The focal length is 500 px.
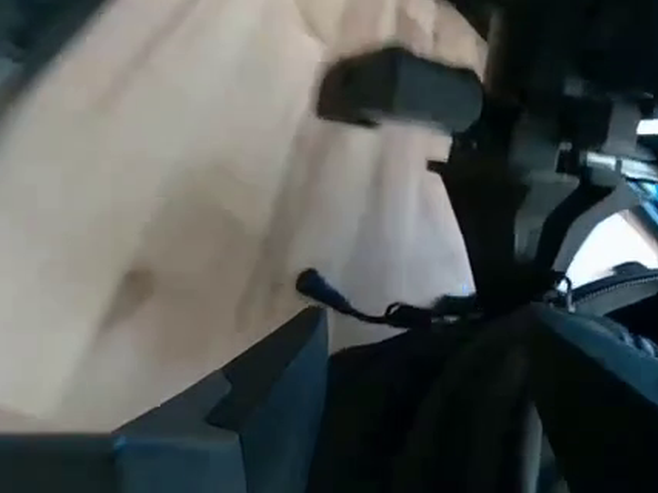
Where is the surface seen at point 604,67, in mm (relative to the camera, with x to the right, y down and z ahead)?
(88, -57, 149)

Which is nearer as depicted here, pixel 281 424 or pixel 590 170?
pixel 281 424

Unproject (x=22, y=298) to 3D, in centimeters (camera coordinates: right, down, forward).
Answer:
(-8.7, 1.5, 15.2)

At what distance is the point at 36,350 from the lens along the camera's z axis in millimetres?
149

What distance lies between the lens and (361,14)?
0.344 metres

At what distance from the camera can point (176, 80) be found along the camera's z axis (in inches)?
8.52

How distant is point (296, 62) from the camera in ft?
0.901

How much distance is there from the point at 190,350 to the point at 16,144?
3.35 inches

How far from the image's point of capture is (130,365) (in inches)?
6.40

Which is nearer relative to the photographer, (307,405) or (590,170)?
(307,405)

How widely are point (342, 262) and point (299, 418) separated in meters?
0.161

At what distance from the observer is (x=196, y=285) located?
0.187 metres

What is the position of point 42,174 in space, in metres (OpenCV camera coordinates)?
(-0.091, -0.023, 0.169)

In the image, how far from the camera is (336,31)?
12.36 inches

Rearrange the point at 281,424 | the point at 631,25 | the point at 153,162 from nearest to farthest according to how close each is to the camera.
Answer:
1. the point at 281,424
2. the point at 631,25
3. the point at 153,162

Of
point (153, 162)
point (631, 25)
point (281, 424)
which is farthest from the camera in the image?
point (153, 162)

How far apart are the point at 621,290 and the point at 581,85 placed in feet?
0.291

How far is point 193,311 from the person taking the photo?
0.183 m

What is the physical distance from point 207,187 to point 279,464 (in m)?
0.152

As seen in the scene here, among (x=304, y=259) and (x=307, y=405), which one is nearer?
(x=307, y=405)

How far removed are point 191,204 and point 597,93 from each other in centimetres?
15.3

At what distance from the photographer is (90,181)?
0.584ft

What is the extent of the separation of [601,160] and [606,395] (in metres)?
0.133
